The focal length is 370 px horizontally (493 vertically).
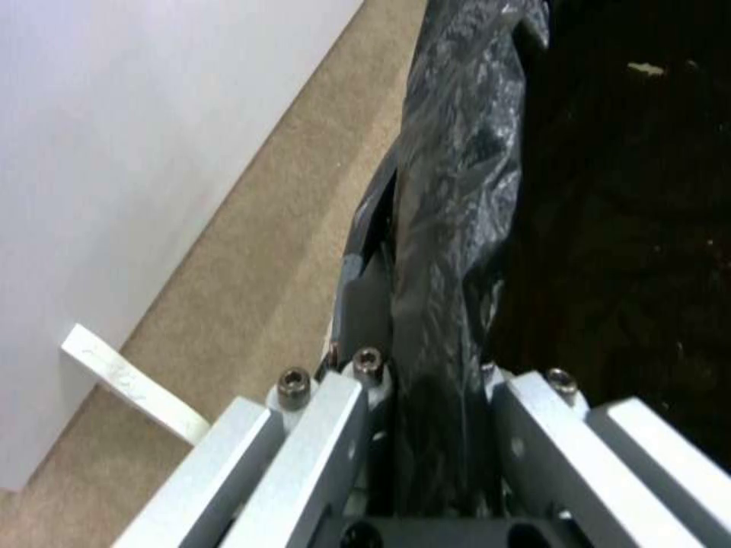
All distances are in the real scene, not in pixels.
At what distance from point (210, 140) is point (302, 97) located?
250mm

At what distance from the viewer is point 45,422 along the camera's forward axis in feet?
1.301

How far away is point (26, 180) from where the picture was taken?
293 millimetres

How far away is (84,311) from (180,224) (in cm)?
14.3

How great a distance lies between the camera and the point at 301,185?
62.1 cm

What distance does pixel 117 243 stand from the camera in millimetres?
406

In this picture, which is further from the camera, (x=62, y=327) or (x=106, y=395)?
(x=106, y=395)

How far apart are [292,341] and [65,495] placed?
0.282 m

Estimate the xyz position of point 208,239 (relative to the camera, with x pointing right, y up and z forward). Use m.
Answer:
(-0.235, 0.037, 0.557)

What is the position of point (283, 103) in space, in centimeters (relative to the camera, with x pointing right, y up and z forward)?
(-14.3, 22.3, 65.3)

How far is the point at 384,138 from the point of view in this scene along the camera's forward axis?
0.691 meters

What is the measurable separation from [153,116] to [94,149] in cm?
6.9

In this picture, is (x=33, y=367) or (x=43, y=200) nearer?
(x=43, y=200)

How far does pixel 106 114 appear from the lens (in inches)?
13.34

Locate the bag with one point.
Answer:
[457, 191]

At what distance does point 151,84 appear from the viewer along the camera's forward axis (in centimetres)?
37.4

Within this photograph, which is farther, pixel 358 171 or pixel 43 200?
pixel 358 171

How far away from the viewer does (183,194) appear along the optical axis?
1.588ft
